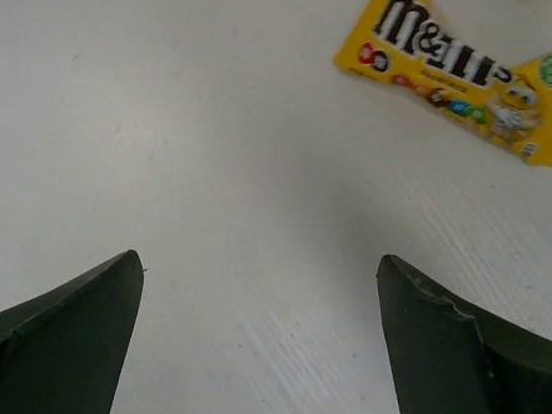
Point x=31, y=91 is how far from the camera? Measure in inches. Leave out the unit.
14.2

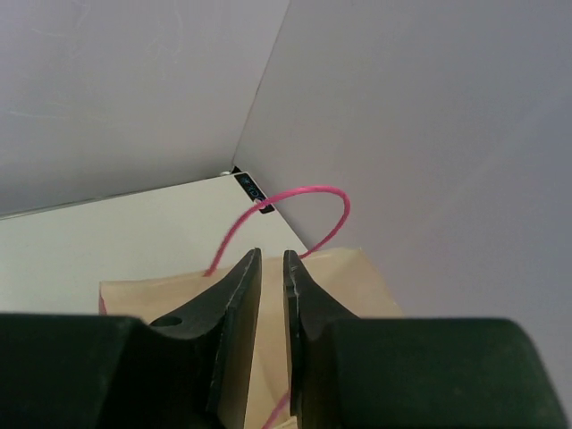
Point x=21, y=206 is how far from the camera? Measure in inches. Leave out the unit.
21.0

